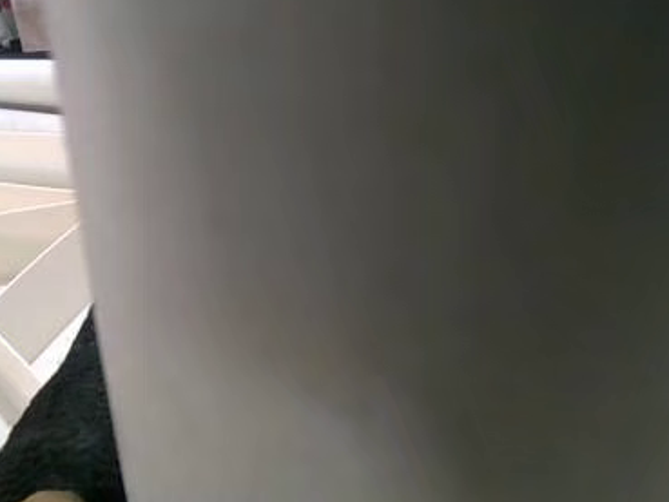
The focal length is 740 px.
Query: Find the distance between point 628,127 and point 608,395. [cm] No need to be exact. Write numbers in words.
Result: Two centimetres.
Query: Estimate depth: point 608,395. [cm] No need to be exact. Write numbers in words.
Result: Five centimetres.
Query: Point 358,339 — depth? [cm] No need to be exact. Write numbers in words.
Result: Five centimetres.
Query: Along the viewing direction, how far away is point 189,482? [cm] No need to be exact. Write numbers in words.
Result: Six centimetres.
Query: What depth would a depth sensor at the camera report for point 610,383? [cm] No need to be exact. Write numbers in words.
Result: Five centimetres.
Query: Please report the distance between the lens and point 234,107. [cm] No need to be exact. Write numbers in words.
Result: Five centimetres.
Query: Compute the depth of point 169,182 in camera coordinates. [cm] No need to be exact. Write numbers in words.
Result: Five centimetres.
Query: In this image, is point 628,127 over 8 centimetres away from the camera? Write 1 for yes and 0 for no.
Result: 0
